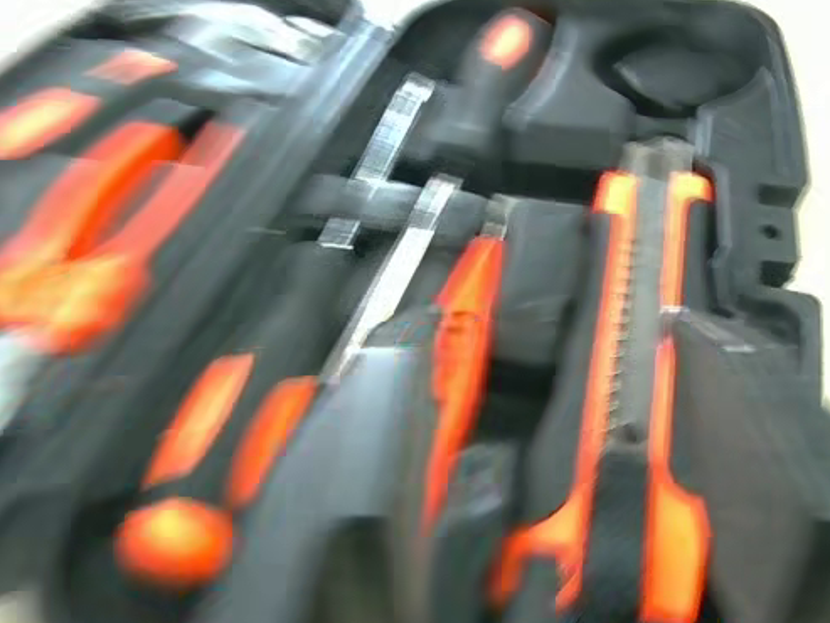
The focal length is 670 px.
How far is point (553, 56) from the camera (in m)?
0.23
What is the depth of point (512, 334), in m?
0.16
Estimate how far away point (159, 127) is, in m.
0.23
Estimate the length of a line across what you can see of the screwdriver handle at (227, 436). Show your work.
Real size ≈ 8.8 cm
Edges: (151, 581), (326, 248)
Size in the image = √((326 - 151)² + (581 - 248)²) = 376 px
